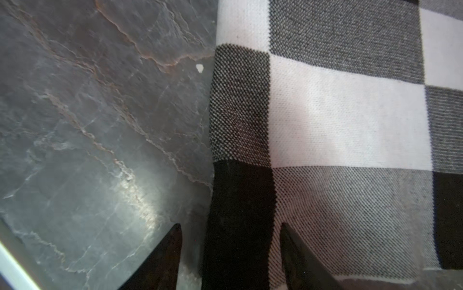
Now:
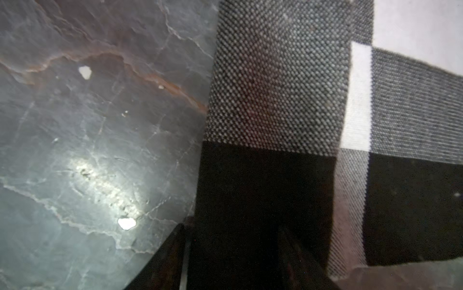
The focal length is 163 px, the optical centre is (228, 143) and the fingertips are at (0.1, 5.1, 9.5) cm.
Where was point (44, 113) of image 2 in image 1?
[173, 93]
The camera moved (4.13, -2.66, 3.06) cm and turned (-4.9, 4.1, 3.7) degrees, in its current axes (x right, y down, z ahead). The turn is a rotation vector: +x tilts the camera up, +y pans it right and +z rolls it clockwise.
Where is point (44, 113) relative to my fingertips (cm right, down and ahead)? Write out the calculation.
In image 1: (173, 93)
Lens distortion: small
Without the rotation = (173, 93) rotated by (4.9, -4.1, -3.7) degrees = (154, 80)
Disparity in x = 154 - 44 = 110 px
Pixels from centre = 154 - 228 = -74 px
Depth = (focal length * move right - pixels from centre * move ahead) / disparity = (163 * 4.13 - (-74) * 3.06) / 110 = (673.19 - (-226.44)) / 110 = 899.63 / 110 = 8.2 cm
Right of the camera = (x - centre x) * depth / focal length = (44 - 228) * 8.2 / 163 = -9.3 cm
Down from the camera = (y - centre y) * depth / focal length = (113 - 143) * 8.2 / 163 = -1.5 cm
Offset = (right, down, depth) - fingertips = (-9.3, -1.5, 8.2) - (0.1, 5.1, 9.5) = (-9.4, -6.6, -1.3) cm
Would the fingertips close on that exact spot? no
